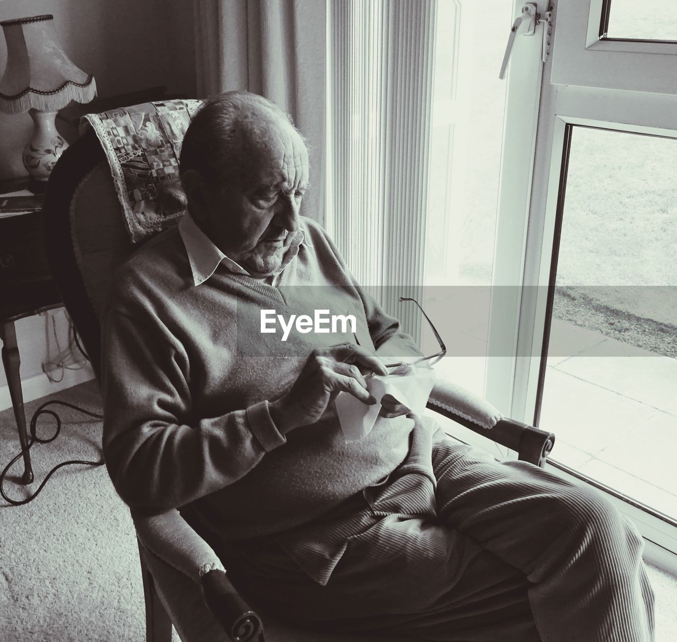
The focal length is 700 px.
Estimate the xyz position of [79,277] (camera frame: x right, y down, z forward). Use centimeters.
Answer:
(-48, -8, 128)

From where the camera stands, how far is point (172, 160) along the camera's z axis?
4.59 ft

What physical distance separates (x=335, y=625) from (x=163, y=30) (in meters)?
2.25

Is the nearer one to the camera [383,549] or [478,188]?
[383,549]

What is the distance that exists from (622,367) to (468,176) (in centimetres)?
70

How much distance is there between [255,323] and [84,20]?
168 cm

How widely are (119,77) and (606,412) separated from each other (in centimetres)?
202

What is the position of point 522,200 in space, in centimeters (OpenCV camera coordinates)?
(49, -32, 187)

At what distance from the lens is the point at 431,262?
2178 mm

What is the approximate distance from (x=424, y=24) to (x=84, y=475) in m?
1.68

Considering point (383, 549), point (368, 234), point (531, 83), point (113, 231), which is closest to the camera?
point (383, 549)

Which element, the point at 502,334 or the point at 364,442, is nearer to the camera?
the point at 364,442

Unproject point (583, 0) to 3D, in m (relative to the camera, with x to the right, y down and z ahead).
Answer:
(0.55, -0.72, 1.56)

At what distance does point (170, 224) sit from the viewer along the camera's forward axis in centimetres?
139

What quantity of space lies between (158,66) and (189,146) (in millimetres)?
1637

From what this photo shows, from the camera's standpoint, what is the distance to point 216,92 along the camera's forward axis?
7.41 ft

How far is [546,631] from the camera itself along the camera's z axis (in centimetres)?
102

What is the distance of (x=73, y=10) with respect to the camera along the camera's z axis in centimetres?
235

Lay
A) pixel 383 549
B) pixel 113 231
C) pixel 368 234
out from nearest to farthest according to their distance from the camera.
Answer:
pixel 383 549 < pixel 113 231 < pixel 368 234

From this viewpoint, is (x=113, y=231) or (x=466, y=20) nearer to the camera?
(x=113, y=231)

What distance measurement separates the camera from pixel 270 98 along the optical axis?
6.80 ft

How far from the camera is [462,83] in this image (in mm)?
1944

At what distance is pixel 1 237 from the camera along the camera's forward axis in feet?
6.09
